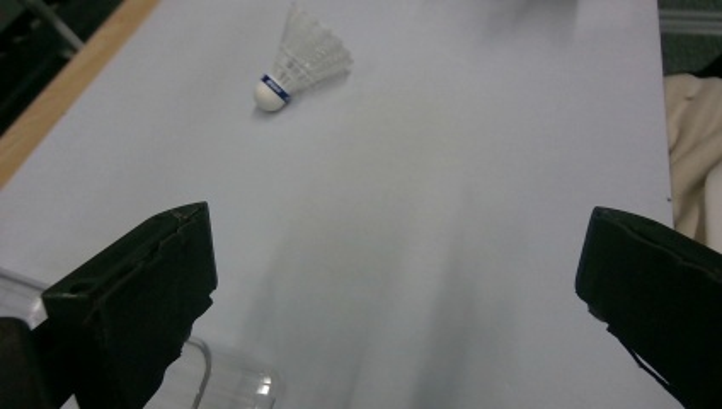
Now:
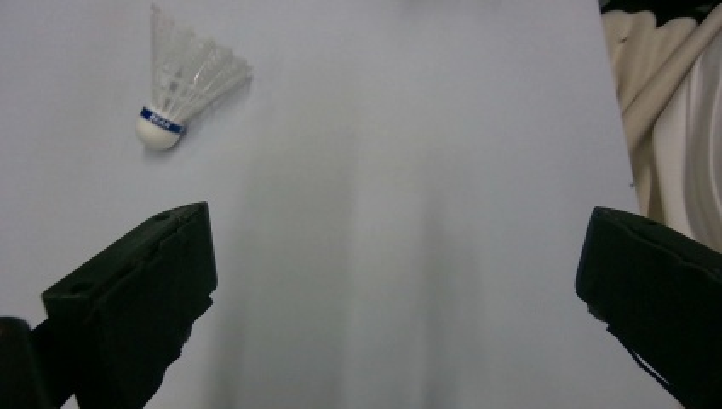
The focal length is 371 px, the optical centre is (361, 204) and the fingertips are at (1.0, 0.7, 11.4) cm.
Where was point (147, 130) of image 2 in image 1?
[262, 91]
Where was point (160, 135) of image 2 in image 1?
[271, 97]
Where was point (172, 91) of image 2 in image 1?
[288, 68]
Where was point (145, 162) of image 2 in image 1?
[252, 119]
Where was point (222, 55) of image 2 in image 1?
[334, 43]
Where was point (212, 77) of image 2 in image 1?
[322, 60]
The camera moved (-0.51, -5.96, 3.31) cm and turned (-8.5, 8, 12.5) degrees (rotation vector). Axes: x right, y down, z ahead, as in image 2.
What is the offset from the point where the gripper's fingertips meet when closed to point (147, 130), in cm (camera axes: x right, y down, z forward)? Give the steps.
Match in image 1: (262, 91)
Lens distortion: small
Without the rotation = (262, 91) rotated by (8.5, -8, -12.5) degrees = (165, 53)
Disparity in y = 53 − 130 = -77 px
Pixels from centre = 53 − 204 = -151 px
Depth = (focal length × move down − pixels from centre × move ahead) / disparity = (371 × (-5.96) − (-151) × 3.31) / (-77) = (-2211.16 − (-499.81)) / (-77) = -1711.35 / (-77) = 22.2 cm
Right of the camera = (x − centre x) × depth / focal length = (147 − 361) × 22.2 / 371 = -12.8 cm
Down from the camera = (y − centre y) × depth / focal length = (130 − 204) × 22.2 / 371 = -4.4 cm
From the fingertips = (right, down, depth) − fingertips = (-12.8, -4.4, 22.2) − (1.0, 0.7, 11.4) = (-13.8, -5.1, 10.8) cm
Between the fingers? no
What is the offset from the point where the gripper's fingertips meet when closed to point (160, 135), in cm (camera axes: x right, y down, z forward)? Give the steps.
Match in image 1: (271, 97)
Lens distortion: small
Without the rotation = (271, 97) rotated by (8.5, -8, -12.5) degrees = (177, 58)
Disparity in y = 58 − 135 = -77 px
Pixels from centre = 58 − 204 = -146 px
Depth = (focal length × move down − pixels from centre × move ahead) / disparity = (371 × (-5.96) − (-146) × 3.31) / (-77) = (-2211.16 − (-483.26)) / (-77) = -1727.9 / (-77) = 22.4 cm
Right of the camera ≈ -12.2 cm
Down from the camera ≈ -4.3 cm
From the fingertips = (right, down, depth) − fingertips = (-12.2, -4.3, 22.4) − (1.0, 0.7, 11.4) = (-13.2, -5.0, 11.0) cm
Between the fingers? no
